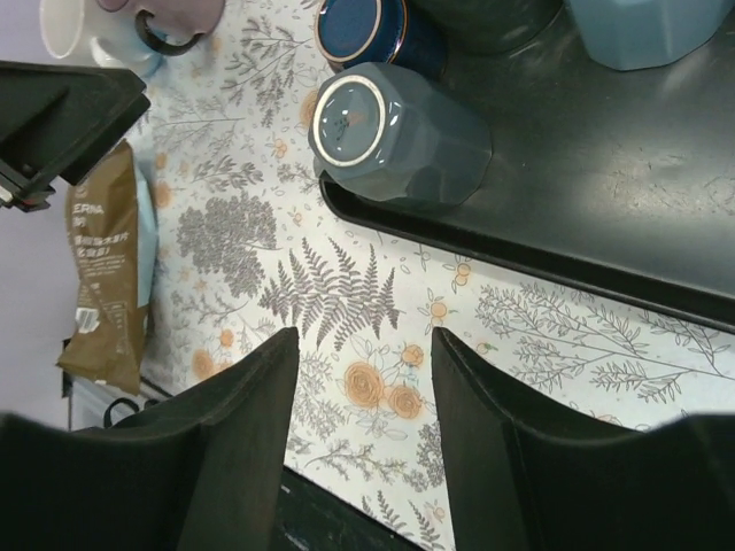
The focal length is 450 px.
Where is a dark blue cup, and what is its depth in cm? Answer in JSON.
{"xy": [358, 31], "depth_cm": 26.7}
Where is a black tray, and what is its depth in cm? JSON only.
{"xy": [605, 194], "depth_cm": 27.3}
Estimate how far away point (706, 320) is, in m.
0.233
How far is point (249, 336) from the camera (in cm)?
45.7
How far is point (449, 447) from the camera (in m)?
0.115
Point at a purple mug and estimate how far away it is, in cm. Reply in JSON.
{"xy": [187, 20], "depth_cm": 42.2}
